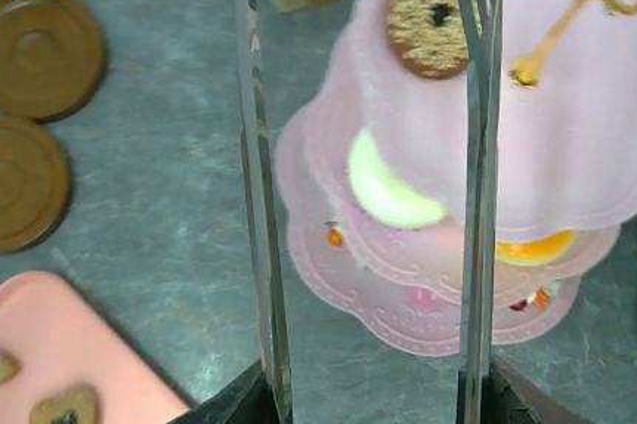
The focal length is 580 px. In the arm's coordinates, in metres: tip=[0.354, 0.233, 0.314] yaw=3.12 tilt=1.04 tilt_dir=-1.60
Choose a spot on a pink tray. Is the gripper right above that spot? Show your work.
Pink tray: pixel (33, 316)
Going straight down, the gripper lands at: (373, 380)
Error right in the picture ≈ -0.261 m
Error up in the picture ≈ 0.049 m
Picture right, in the arm's axes = (cos(yaw), sin(yaw)) = (cos(3.12), sin(3.12)) = (-1.000, 0.022)
Picture up, in the arm's axes = (-sin(yaw), cos(yaw)) = (-0.022, -1.000)
Move = error right · picture right + error up · picture up = -0.261 · (-1.000, 0.022) + 0.049 · (-0.022, -1.000) = (0.260, -0.055) m
New position = tip + move = (0.354, 0.233) + (0.260, -0.055) = (0.614, 0.178) m
Length of the move = √(0.260² + (-0.055)²) = 0.266 m
Lined up (within 0.02 m)? 0.266 ≥ 0.02, so no
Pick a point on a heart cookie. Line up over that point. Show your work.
Heart cookie: pixel (62, 420)
Going straight down, the gripper lands at: (373, 380)
Error right in the picture ≈ -0.228 m
Error up in the picture ≈ -0.028 m
Picture right, in the arm's axes = (cos(yaw), sin(yaw)) = (cos(3.12), sin(3.12)) = (-1.000, 0.022)
Picture up, in the arm's axes = (-sin(yaw), cos(yaw)) = (-0.022, -1.000)
Move = error right · picture right + error up · picture up = -0.228 · (-1.000, 0.022) + (-0.028) · (-0.022, -1.000) = (0.229, 0.023) m
New position = tip + move = (0.354, 0.233) + (0.229, 0.023) = (0.583, 0.256) m
Length of the move = √(0.229² + 0.023²) = 0.230 m
Lined up to begin with (within 0.02 m)? 0.230 ≥ 0.02, so no
